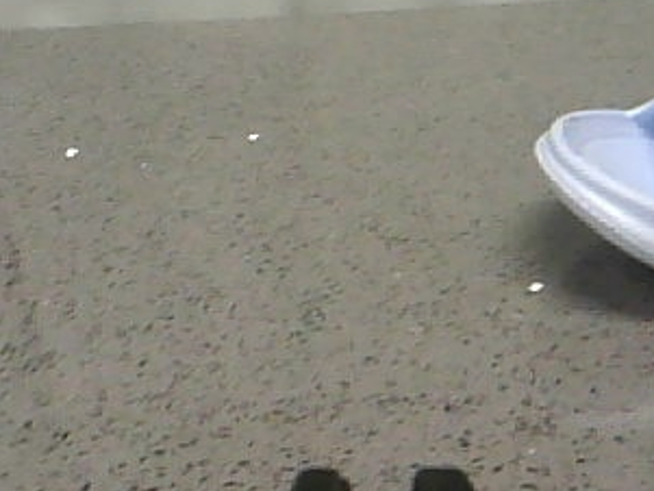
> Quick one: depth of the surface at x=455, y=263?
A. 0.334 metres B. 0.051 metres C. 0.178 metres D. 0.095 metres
A
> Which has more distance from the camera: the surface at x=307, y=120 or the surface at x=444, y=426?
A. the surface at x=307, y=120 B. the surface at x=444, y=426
A
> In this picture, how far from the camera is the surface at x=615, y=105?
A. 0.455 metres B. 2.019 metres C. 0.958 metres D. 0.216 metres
A
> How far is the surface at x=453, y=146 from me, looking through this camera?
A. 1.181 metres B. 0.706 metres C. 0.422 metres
C
